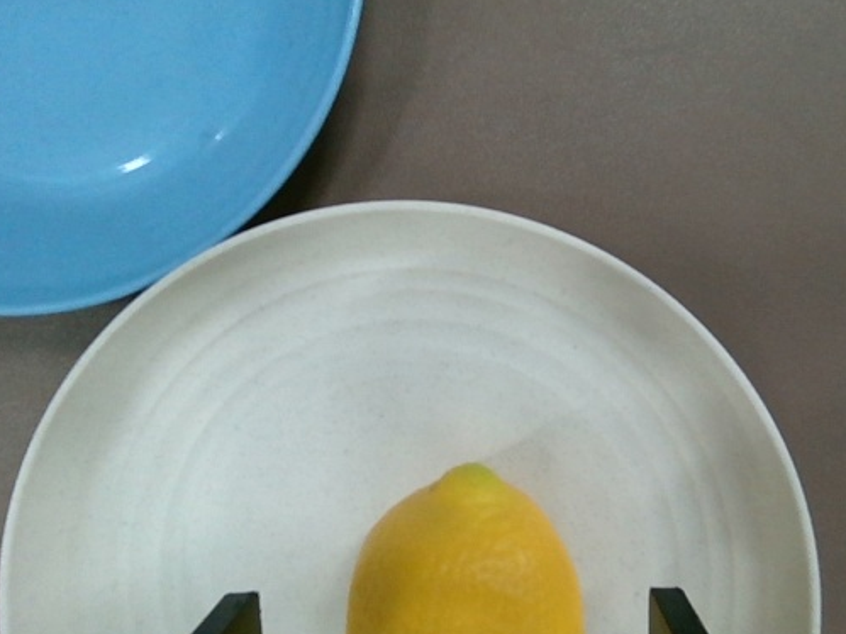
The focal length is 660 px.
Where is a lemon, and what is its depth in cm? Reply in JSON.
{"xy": [463, 616], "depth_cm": 16.1}
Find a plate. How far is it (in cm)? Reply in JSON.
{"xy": [377, 360], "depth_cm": 19.4}
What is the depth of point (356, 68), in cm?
19.9
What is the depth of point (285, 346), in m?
0.192
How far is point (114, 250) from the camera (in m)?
0.181
